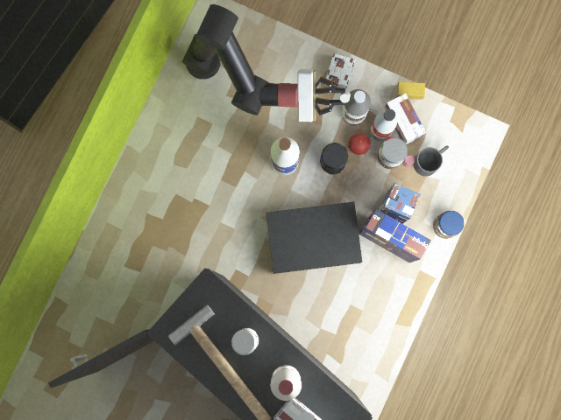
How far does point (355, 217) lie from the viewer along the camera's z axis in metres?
2.548

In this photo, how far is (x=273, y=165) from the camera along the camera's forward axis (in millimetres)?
2550

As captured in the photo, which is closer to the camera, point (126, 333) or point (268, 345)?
point (268, 345)

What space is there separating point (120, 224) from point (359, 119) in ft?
2.419

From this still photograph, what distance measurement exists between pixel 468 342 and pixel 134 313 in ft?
4.302

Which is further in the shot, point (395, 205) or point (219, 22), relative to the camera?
point (395, 205)

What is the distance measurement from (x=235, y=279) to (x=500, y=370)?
121.0cm

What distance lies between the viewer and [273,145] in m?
2.431

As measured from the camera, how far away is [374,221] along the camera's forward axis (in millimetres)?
2393

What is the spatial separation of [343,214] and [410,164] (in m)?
0.239

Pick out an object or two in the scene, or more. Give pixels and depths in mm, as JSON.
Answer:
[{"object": "bottle", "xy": [286, 382], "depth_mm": 1856}, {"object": "hammer", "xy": [217, 359], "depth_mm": 2033}]

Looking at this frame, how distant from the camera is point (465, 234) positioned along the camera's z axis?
3.341 meters

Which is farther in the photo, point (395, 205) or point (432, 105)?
point (432, 105)

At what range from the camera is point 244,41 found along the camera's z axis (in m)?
2.666

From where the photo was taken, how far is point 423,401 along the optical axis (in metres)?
3.281

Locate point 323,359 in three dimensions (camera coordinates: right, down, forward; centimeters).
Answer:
(12.1, 41.7, 257.0)

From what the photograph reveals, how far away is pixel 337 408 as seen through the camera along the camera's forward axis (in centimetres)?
204.5

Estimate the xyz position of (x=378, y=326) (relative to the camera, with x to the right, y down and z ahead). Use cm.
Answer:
(27.4, 32.8, 257.9)
